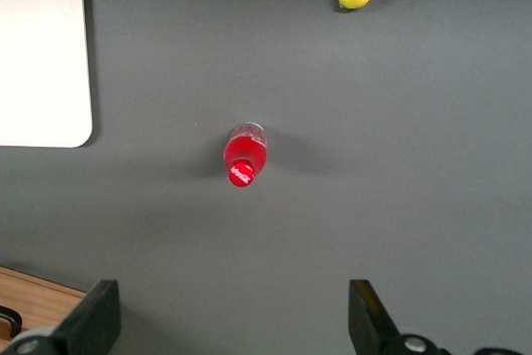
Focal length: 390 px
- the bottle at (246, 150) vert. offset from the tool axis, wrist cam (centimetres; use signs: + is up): 2.0
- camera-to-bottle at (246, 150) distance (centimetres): 44.1
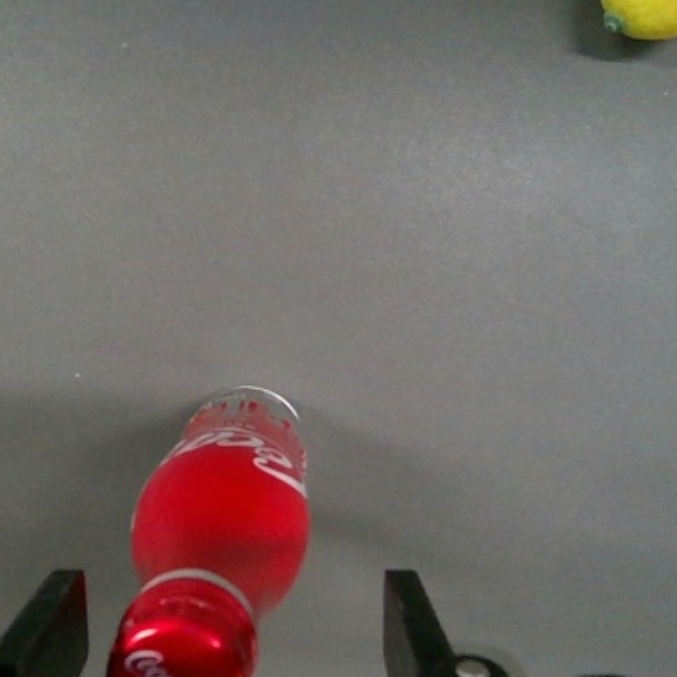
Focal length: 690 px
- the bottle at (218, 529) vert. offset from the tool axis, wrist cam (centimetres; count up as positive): 1.2
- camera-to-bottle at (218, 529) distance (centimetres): 16.4
